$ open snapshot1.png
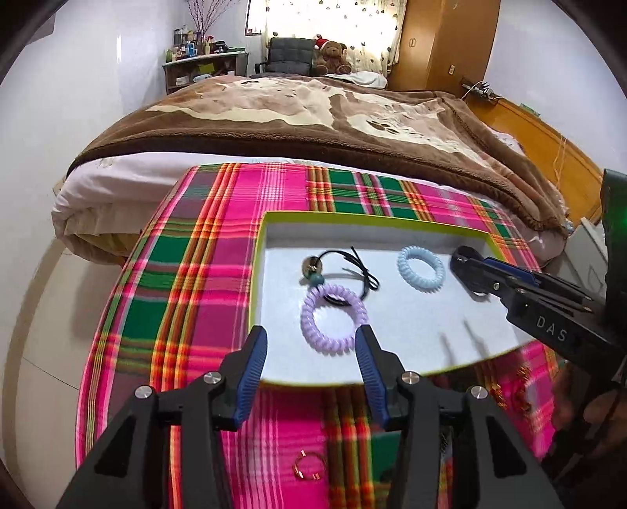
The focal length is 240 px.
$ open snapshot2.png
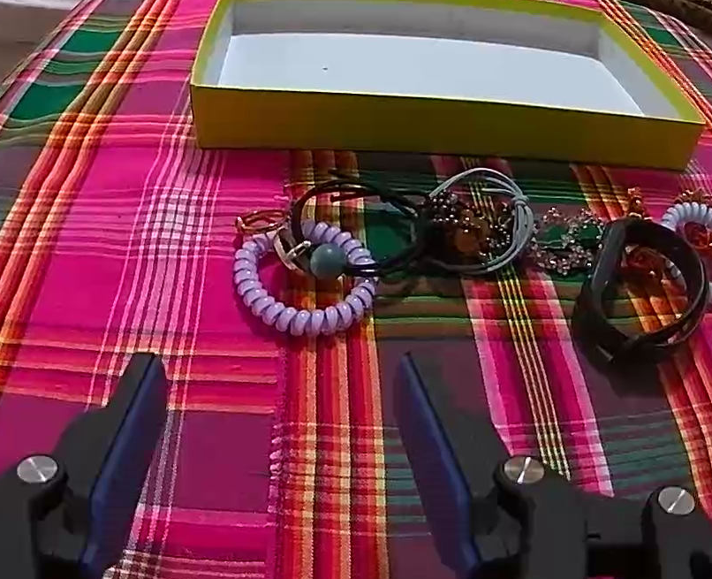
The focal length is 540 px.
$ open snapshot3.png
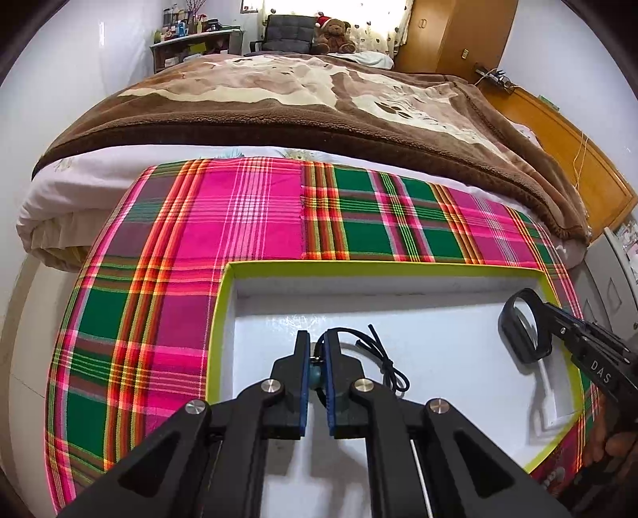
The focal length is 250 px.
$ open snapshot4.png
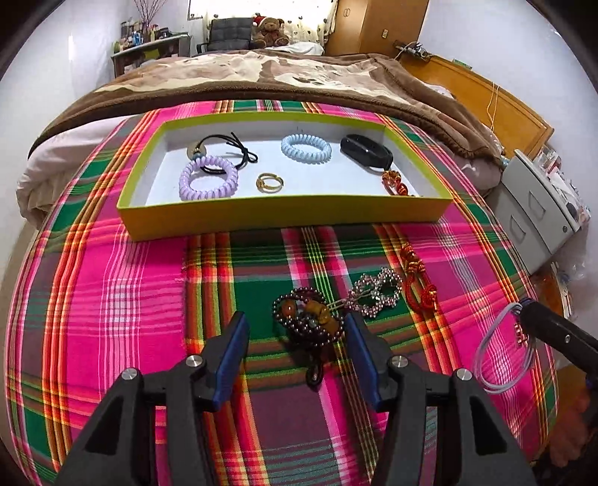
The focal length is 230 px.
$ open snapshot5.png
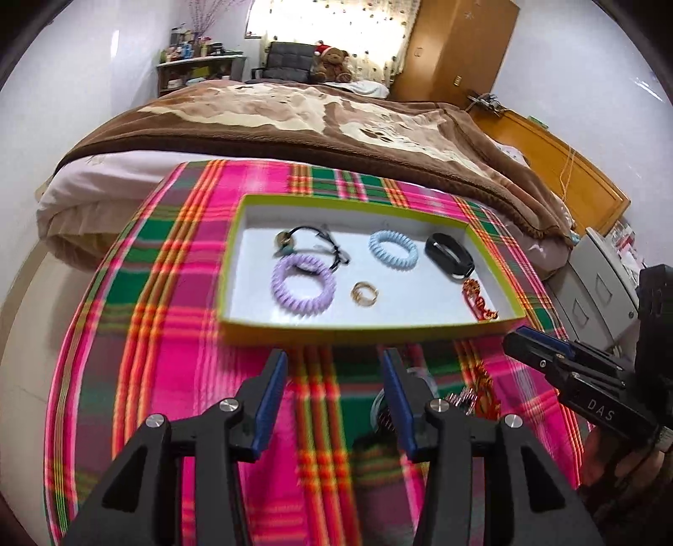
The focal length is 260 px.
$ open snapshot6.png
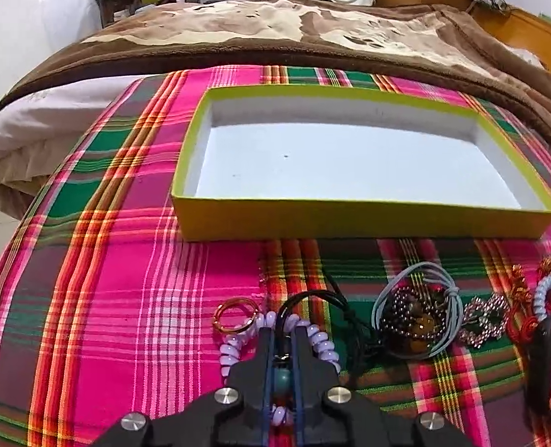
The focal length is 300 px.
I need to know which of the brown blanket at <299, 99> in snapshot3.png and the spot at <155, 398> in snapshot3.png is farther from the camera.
brown blanket at <299, 99> in snapshot3.png
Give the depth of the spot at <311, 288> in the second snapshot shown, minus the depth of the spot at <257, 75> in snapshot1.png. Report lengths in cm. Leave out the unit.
-126.8
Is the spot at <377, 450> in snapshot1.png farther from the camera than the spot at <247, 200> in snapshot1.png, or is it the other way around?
spot at <247, 200> in snapshot1.png
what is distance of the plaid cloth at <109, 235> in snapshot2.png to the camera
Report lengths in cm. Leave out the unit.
20.4
